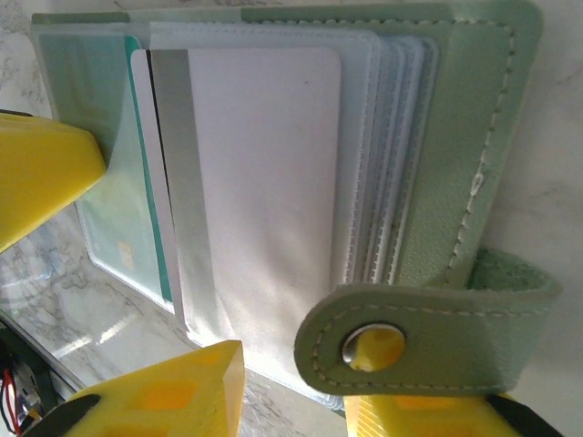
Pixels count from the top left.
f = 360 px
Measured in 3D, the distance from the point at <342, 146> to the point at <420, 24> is 2.5cm.
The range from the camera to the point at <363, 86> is 6.2cm.
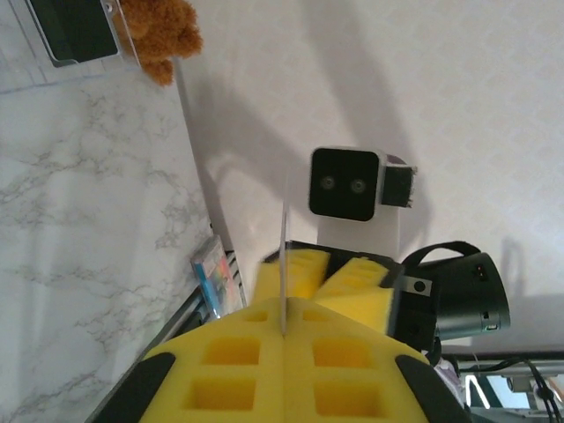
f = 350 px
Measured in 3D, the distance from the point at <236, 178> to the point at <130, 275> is 34.0cm.
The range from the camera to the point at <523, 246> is 63.5cm.
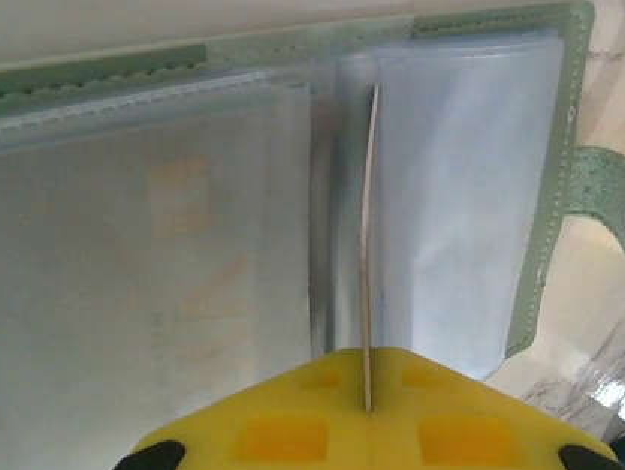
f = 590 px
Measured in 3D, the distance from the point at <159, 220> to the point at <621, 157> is 12.0cm.
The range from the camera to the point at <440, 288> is 13.1cm.
